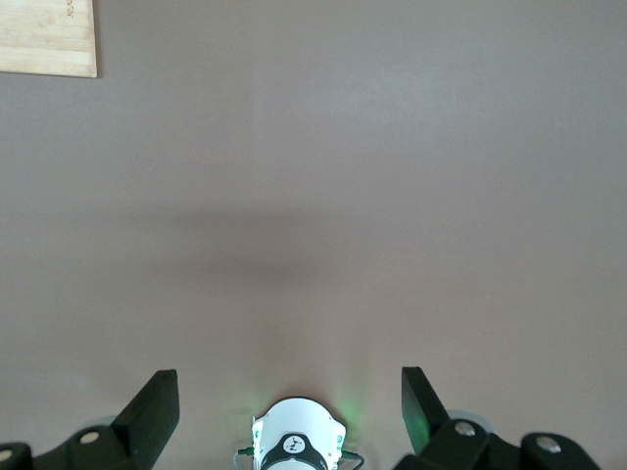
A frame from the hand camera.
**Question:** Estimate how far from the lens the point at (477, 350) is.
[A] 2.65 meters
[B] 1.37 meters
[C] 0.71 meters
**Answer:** [C]

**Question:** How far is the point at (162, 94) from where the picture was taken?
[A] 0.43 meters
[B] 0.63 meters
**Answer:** [B]

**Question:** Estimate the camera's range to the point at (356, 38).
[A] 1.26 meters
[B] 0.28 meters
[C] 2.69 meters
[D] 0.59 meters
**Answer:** [D]

